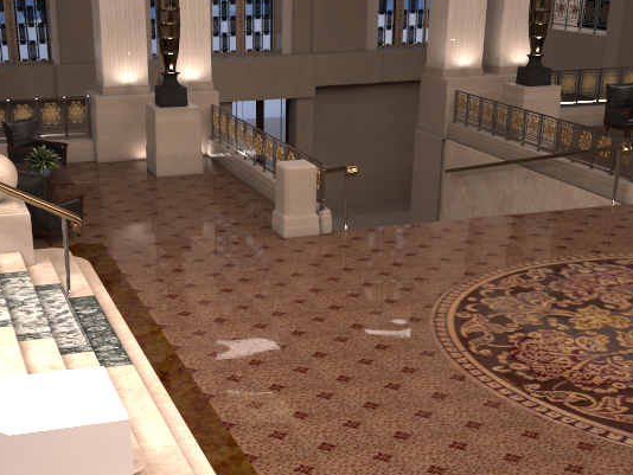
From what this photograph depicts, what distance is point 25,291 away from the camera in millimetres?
8876

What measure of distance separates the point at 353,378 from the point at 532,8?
1047cm

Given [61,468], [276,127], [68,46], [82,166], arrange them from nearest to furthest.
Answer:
[61,468], [82,166], [68,46], [276,127]

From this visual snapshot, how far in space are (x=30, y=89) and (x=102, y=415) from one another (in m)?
17.7

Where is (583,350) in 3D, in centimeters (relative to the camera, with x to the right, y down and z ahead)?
(226, 97, 903)

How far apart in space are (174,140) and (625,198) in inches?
245

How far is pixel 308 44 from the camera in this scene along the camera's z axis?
966 inches

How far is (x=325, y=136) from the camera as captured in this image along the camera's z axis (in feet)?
83.9

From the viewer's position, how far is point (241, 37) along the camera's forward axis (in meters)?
24.6

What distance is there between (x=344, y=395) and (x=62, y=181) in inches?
250

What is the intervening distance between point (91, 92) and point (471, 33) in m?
6.42

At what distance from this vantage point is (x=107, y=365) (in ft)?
26.6

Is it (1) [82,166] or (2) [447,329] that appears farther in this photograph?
(1) [82,166]

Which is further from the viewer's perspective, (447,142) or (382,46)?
(382,46)

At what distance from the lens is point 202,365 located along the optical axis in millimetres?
8526

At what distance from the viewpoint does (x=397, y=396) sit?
800 centimetres

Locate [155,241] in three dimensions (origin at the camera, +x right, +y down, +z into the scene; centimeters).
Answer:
(-186, 4, 1212)

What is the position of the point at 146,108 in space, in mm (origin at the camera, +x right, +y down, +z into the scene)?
(-2520, -1889, 15719)

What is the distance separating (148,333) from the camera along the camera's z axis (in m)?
9.22

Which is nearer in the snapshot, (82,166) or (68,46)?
(82,166)

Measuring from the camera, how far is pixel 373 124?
25.9 meters

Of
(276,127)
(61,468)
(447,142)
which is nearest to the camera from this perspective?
(61,468)

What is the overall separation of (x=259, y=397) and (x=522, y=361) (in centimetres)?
230
